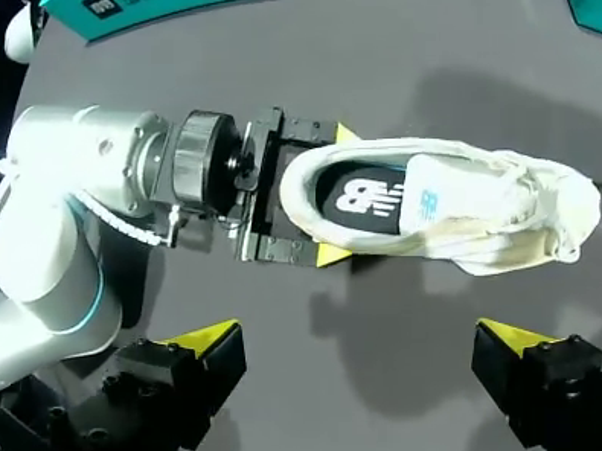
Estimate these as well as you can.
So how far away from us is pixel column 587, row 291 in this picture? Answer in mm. It's roughly 242 mm from the lens.
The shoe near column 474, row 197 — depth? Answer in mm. Estimated at 190 mm.
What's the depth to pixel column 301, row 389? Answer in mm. 314 mm.
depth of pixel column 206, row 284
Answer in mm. 341 mm or so.
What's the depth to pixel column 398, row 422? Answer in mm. About 289 mm from the camera.
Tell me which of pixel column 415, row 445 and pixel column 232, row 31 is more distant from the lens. Probably pixel column 232, row 31.
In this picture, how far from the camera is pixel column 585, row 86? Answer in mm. Roughly 242 mm from the viewpoint.
